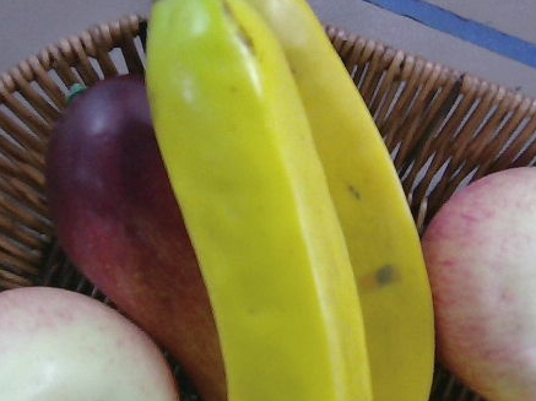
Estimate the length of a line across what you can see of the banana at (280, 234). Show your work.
Actual size ≈ 2.7 cm
Edge pixels: (196, 251), (338, 224)
Size in pixels = √((338 - 196)² + (251 - 224)²) = 145 px
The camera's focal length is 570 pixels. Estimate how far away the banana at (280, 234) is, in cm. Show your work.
Distance = focal length × actual size / size in pixels = 570 × 2.7 / 145 = 10.6 cm
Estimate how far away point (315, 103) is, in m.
0.128
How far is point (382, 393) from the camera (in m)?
0.149
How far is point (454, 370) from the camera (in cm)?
16.8
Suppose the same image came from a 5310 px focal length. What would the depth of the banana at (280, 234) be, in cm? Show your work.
Distance = focal length × actual size / size in pixels = 5310 × 2.7 / 145 = 98.9 cm
